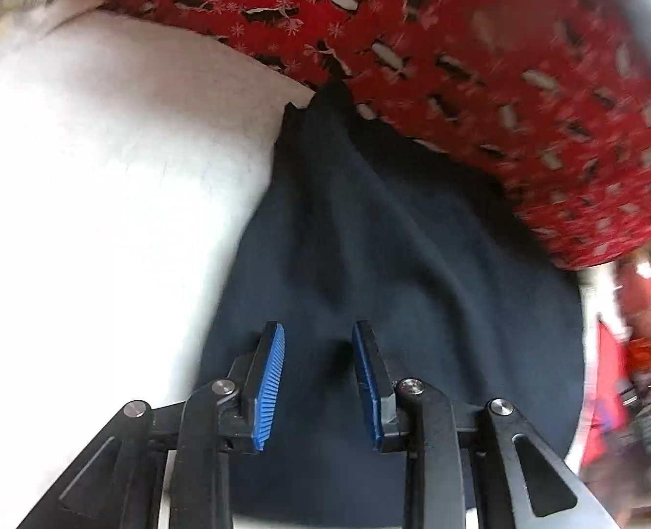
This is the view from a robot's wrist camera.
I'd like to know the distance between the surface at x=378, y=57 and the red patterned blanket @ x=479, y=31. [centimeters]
~10.3cm
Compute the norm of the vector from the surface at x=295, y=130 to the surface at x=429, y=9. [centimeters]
~16.9cm
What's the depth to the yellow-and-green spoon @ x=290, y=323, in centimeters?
no yellow-and-green spoon in this image
